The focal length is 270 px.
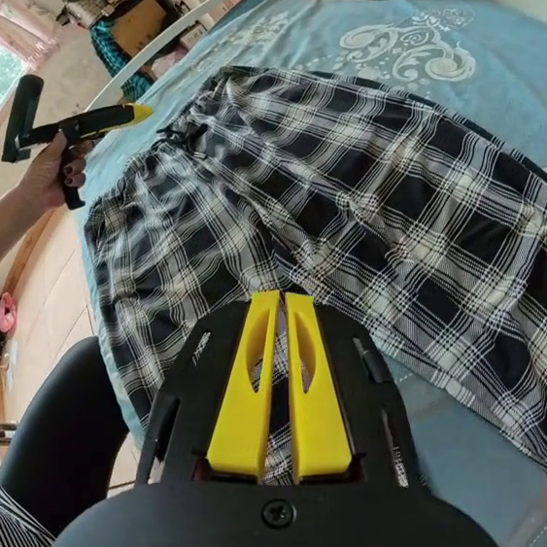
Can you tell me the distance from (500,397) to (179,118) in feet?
1.997

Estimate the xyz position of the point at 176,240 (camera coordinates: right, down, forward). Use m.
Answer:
(-0.130, -0.046, 0.350)

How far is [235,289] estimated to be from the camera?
0.285 m

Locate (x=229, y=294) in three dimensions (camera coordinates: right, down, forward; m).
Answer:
(-0.047, 0.022, 0.285)

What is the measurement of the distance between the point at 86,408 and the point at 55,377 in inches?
3.00

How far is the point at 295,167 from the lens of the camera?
298 millimetres

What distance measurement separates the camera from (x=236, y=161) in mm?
348

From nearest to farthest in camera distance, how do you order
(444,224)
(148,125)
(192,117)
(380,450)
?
(380,450)
(444,224)
(192,117)
(148,125)

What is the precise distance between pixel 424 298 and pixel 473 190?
121mm

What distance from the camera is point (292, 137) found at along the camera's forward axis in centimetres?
32.2

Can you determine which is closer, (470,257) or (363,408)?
(363,408)

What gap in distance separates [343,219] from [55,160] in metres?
0.332

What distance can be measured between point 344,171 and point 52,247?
2.564m

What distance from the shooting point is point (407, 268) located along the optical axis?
22.1 cm

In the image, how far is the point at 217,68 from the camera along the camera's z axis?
1.650 feet

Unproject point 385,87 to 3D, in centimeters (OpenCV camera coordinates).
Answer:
(14.3, -24.8, 29.5)

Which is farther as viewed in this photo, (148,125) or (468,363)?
(148,125)

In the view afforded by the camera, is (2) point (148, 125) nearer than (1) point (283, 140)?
No

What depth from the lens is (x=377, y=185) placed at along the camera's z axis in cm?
25.8

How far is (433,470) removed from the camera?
165mm

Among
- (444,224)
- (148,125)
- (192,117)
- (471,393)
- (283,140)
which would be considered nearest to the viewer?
(471,393)

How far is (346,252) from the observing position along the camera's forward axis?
249 millimetres

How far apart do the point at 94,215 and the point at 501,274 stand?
596 mm
